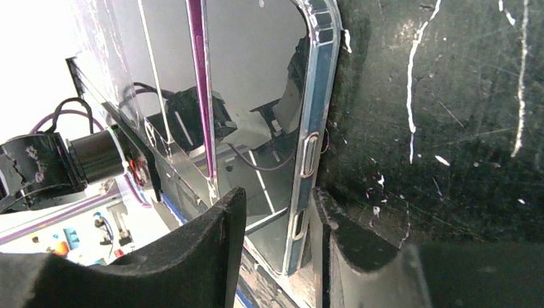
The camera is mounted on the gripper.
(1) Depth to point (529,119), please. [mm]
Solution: The camera is 74mm from point (529,119).
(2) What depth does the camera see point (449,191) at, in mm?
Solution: The camera is 97mm from point (449,191).
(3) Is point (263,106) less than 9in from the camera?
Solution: Yes
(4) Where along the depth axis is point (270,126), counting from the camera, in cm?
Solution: Looks like 14.5cm.
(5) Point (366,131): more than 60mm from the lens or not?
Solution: Yes
